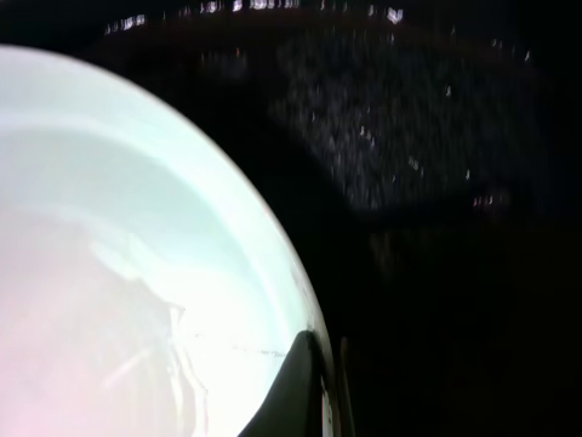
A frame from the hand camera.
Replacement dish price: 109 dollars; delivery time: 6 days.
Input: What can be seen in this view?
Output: a pale round dish, dark gripper tips, a dark speckled surface
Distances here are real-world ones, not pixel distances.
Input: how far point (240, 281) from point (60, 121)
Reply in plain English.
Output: Roughly 64 millimetres in a straight line.
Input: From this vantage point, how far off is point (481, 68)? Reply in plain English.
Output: Maybe 89 millimetres.
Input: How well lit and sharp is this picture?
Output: It is blurry, with a very dark background and an overexposed bright area on the left.
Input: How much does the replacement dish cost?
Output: 109 dollars
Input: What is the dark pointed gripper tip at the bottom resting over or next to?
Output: the rim of the white dish
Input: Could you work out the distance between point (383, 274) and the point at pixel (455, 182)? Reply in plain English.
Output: Roughly 28 millimetres in a straight line.
